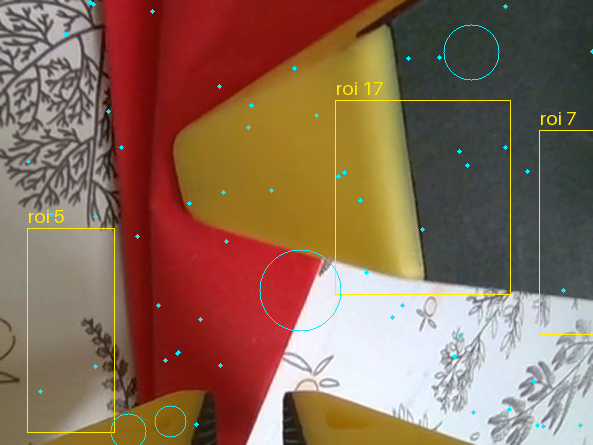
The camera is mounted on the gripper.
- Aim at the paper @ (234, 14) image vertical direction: Up.
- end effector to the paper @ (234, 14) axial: 3.0 cm.
